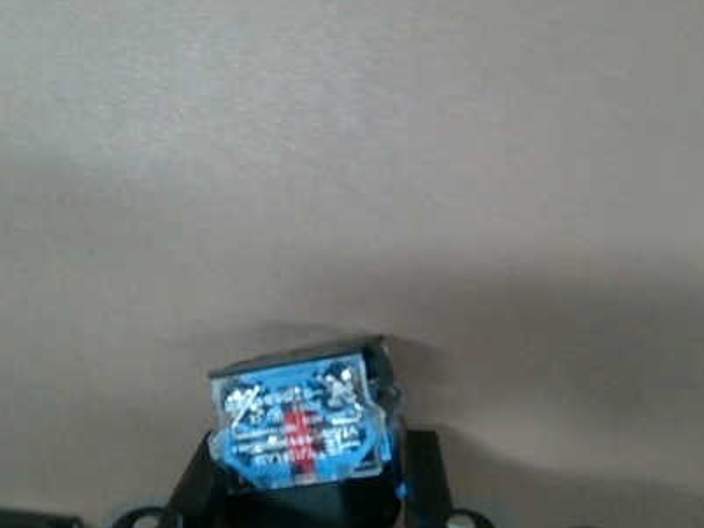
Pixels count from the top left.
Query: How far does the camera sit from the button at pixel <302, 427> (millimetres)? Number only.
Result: 135
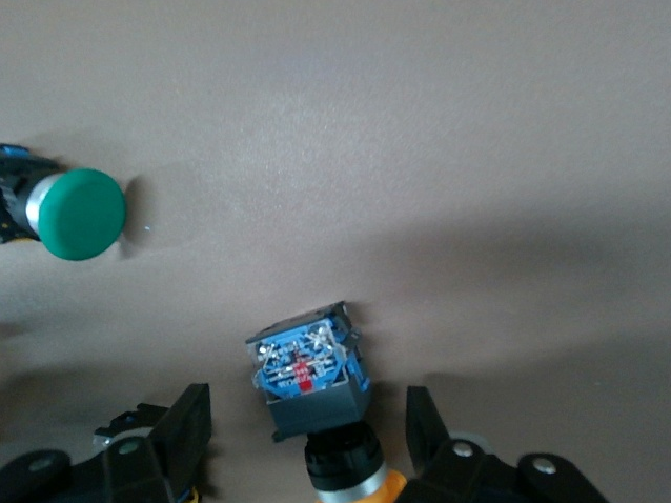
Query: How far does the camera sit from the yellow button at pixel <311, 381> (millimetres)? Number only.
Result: 144
